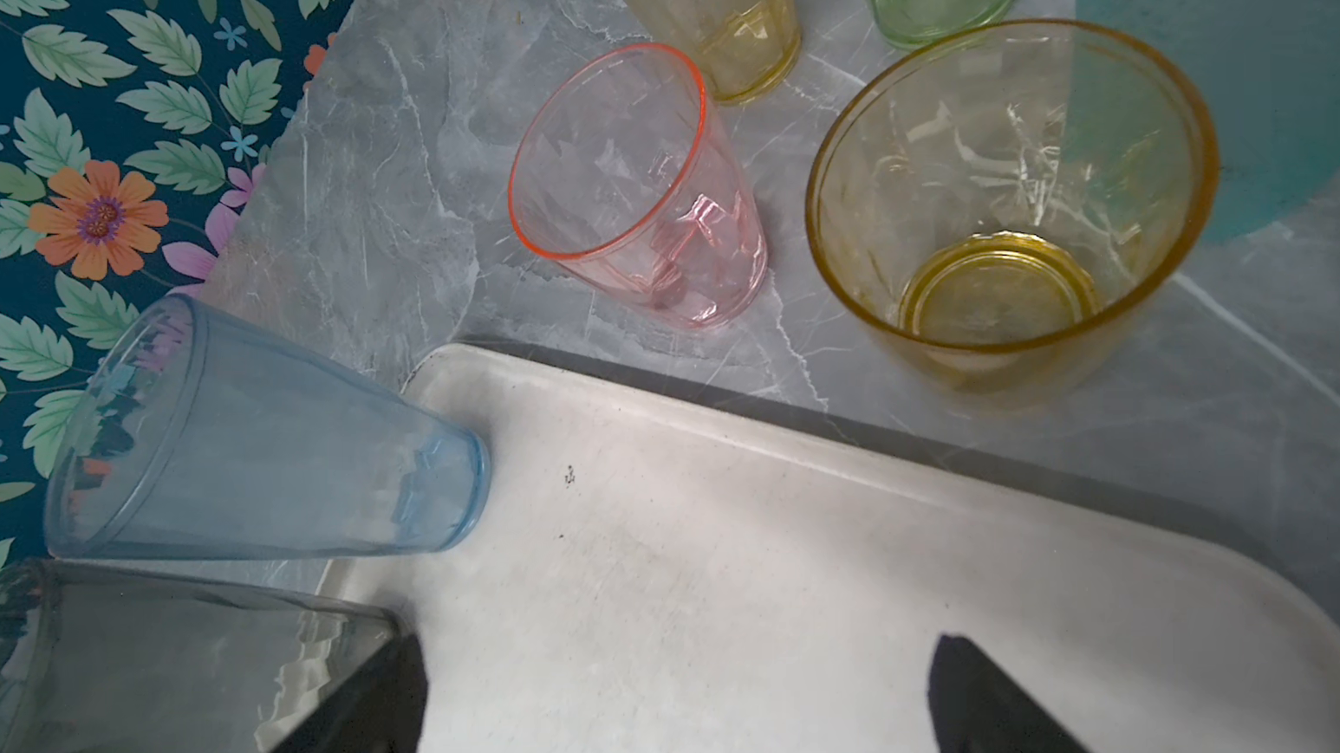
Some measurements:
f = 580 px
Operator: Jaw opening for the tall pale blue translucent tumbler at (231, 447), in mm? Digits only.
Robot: 79
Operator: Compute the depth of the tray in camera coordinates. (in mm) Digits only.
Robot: 223
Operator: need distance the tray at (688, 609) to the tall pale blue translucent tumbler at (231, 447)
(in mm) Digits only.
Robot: 167
